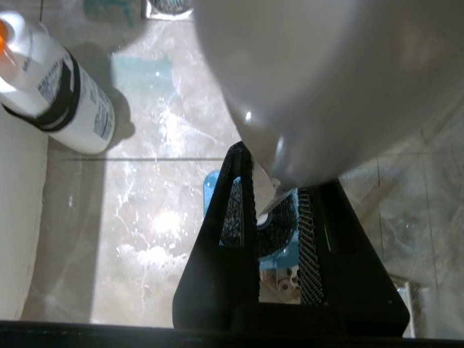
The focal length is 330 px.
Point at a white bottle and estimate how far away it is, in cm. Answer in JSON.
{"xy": [28, 71], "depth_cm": 27.2}
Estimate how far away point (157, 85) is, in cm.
51.7
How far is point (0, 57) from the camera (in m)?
0.248
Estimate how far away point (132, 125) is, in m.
0.502
